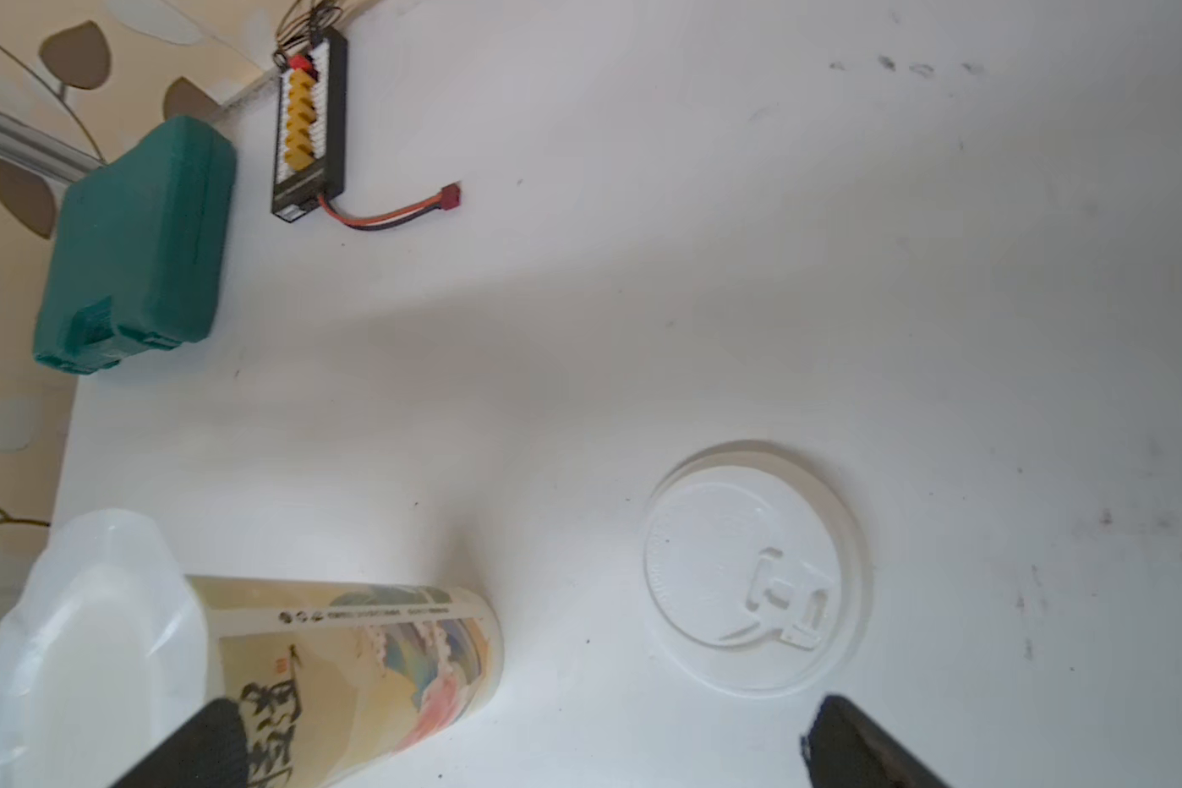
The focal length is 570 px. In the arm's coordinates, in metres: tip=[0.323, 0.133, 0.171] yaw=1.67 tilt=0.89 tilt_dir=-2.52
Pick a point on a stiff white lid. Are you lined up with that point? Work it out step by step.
Stiff white lid: pixel (755, 582)
Spot straight below the gripper: (729, 648)
Gap right in the image ≈ 0.012 m
Gap up in the image ≈ 0.024 m
Image right, in the arm's axes = (cos(yaw), sin(yaw)) = (cos(1.67), sin(1.67)) = (-0.099, 0.995)
Image up, in the arm's axes = (-sin(yaw), cos(yaw)) = (-0.995, -0.099)
Move = gap right * image right + gap up * image up = 0.012 * (-0.099, 0.995) + 0.024 * (-0.995, -0.099) = (-0.025, 0.010) m
Target = tip + move = (0.323, 0.133) + (-0.025, 0.010) = (0.298, 0.143) m
Distance to move = sqrt((-0.025)^2 + 0.010^2) = 0.027 m
Lined up (within 0.02 m)? 0.027 >= 0.02, so no
